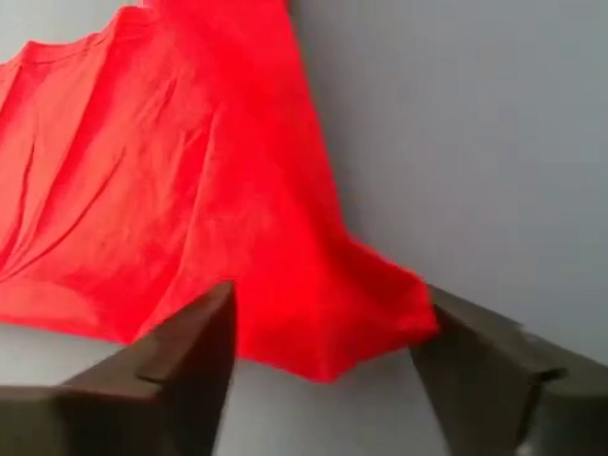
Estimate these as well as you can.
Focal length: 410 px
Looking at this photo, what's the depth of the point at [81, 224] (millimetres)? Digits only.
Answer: 198
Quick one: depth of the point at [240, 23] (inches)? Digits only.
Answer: 8.3
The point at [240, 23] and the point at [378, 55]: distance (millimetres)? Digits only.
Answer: 85
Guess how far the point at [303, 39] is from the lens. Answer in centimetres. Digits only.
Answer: 18.8
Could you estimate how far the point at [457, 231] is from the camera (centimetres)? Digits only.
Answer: 12.3
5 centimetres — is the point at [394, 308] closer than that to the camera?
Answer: no
